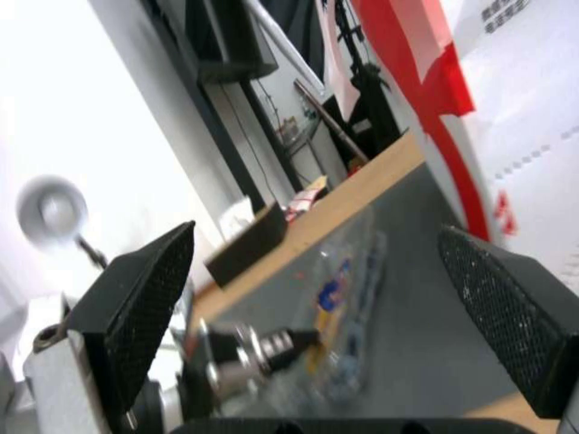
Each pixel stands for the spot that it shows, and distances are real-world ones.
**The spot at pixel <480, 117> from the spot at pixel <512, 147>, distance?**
I'd say 2.2 centimetres.

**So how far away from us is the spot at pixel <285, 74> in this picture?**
Approximately 260.5 centimetres.

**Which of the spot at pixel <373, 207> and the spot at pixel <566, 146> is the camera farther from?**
The spot at pixel <373, 207> lies farther out.

